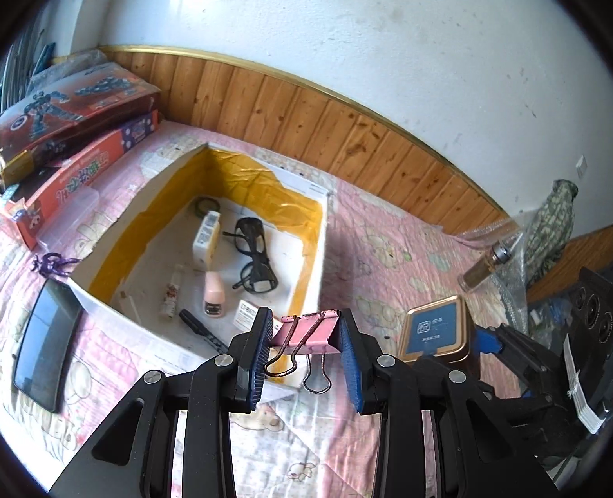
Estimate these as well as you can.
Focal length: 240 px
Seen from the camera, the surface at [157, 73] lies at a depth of 0.468 m.
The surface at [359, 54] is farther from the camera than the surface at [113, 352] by 0.257 m.
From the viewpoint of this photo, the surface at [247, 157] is 0.357 m away.
